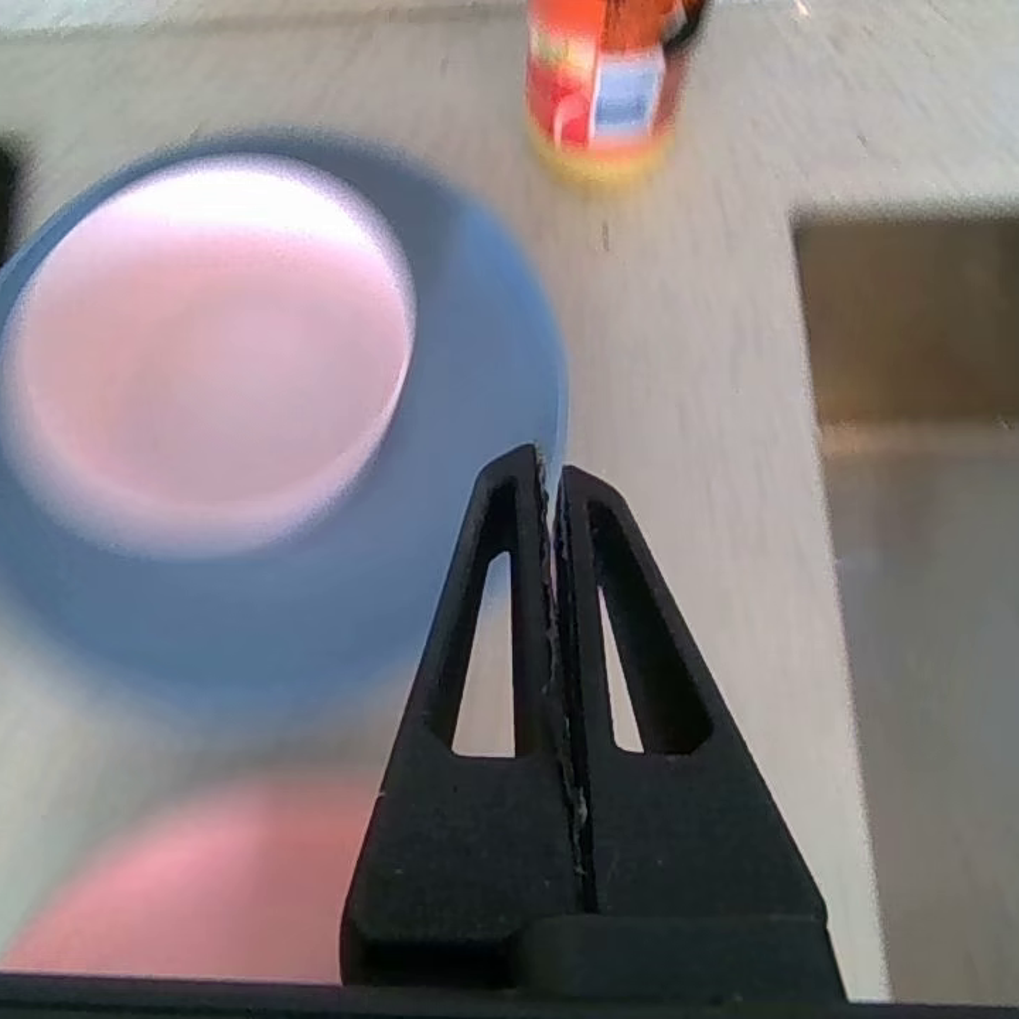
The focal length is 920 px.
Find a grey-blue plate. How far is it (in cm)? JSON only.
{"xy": [256, 638], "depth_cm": 28.5}
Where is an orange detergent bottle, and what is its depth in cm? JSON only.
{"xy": [578, 125], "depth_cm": 31.8}
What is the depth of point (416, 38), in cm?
36.8
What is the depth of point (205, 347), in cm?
29.8
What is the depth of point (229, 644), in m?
0.285
